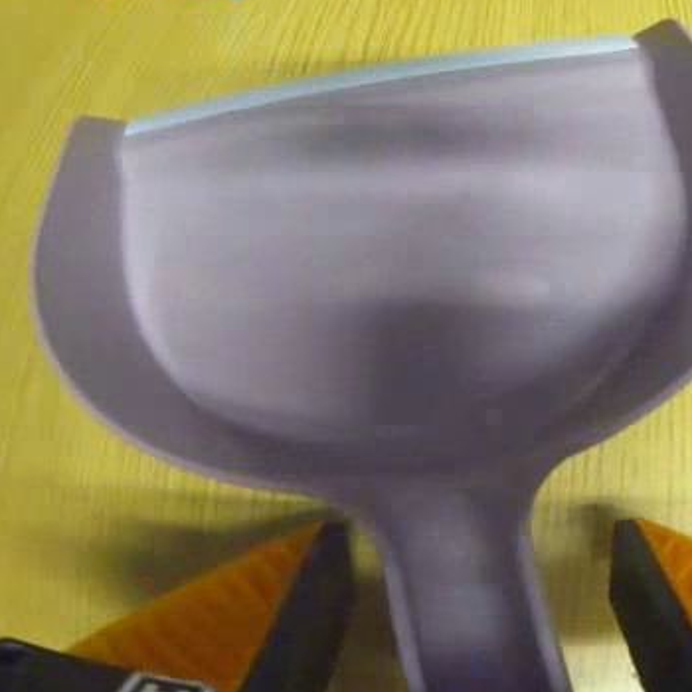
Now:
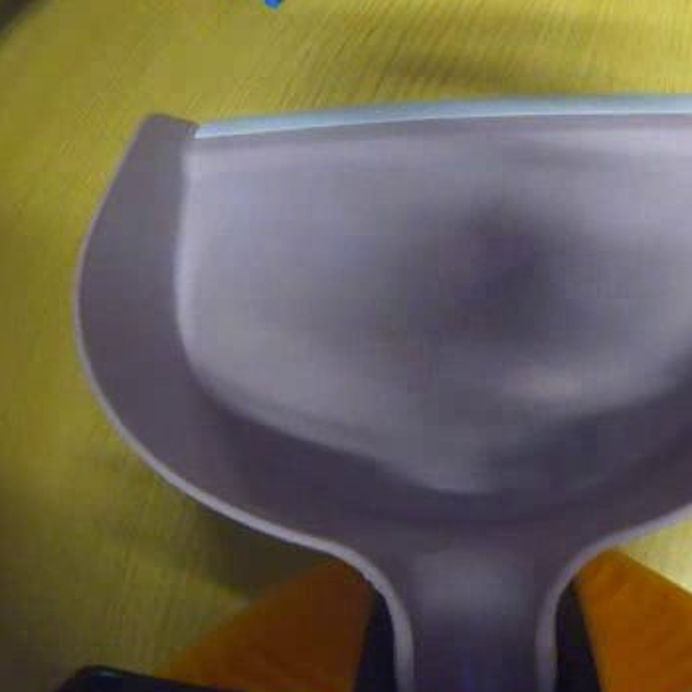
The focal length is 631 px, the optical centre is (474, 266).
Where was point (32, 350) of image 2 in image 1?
[37, 365]
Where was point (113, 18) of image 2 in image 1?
[64, 31]
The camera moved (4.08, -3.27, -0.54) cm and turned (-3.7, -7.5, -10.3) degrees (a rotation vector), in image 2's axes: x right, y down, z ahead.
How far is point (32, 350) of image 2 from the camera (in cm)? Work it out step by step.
Same point in image 1: (37, 365)
Lens distortion: too large to triangulate
Depth by eye: about 18.4 cm
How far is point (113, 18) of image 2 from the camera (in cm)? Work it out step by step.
Same point in image 1: (64, 31)
Lens distortion: too large to triangulate
Depth by eye: about 24.7 cm
